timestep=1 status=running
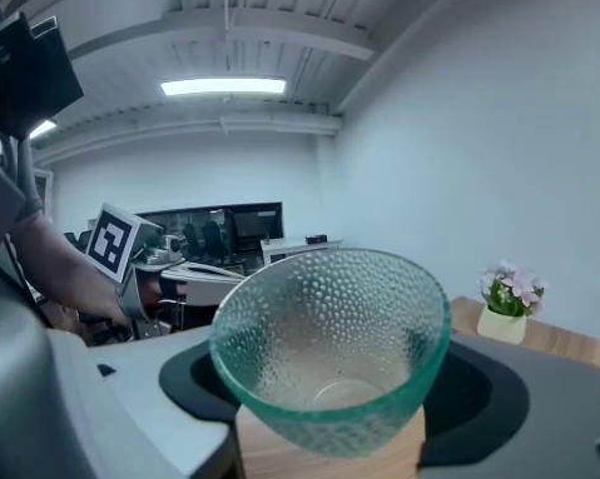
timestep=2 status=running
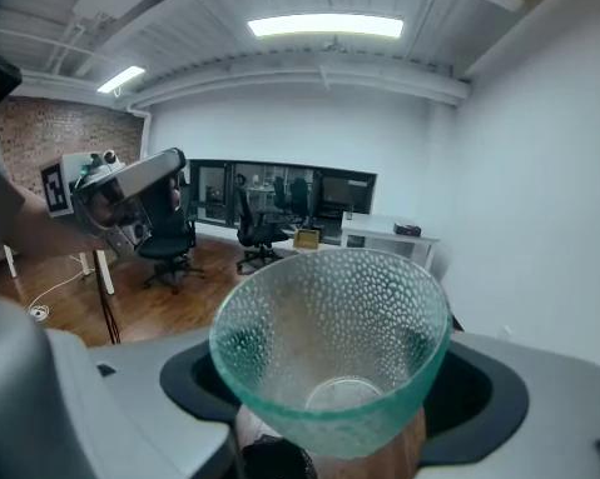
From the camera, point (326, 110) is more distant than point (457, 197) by 3 feet.
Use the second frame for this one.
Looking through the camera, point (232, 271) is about 8 feet away.
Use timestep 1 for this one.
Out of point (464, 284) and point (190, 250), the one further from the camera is point (190, 250).
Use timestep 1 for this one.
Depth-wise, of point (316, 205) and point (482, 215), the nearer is point (482, 215).
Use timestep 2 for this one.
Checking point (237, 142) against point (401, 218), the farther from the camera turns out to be point (237, 142).
